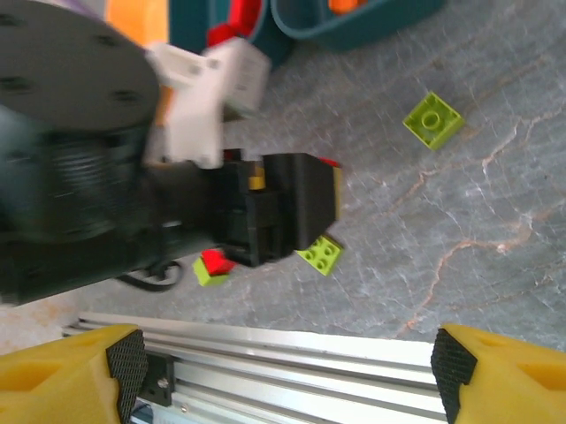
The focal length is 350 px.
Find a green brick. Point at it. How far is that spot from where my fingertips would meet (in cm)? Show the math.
Where the fingertips would meet: at (288, 339), depth: about 9.3 cm
Green brick: at (433, 121), depth: about 27.1 cm
Forward = object depth - fingertip depth = 27.1 - 9.3 = 17.8 cm
Right of the fingertips: about 11.6 cm
Down from the fingertips: about -10.4 cm
Distance = sqrt(forward^2 + right^2 + down^2) = sqrt(17.8^2 + 11.6^2 + (-10.4)^2) = 23.7 cm
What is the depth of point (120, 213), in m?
0.13
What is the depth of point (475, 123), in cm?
27.0
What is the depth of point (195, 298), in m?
0.47
